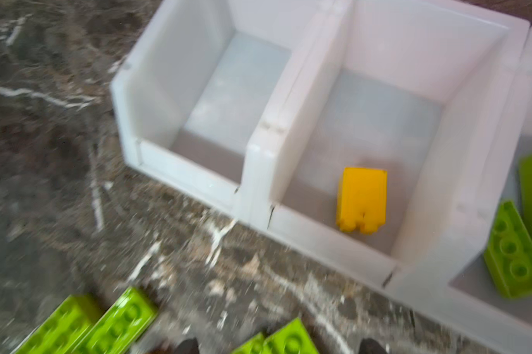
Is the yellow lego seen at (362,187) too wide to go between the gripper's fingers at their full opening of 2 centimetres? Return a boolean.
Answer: true
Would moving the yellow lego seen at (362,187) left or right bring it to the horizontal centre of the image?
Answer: left
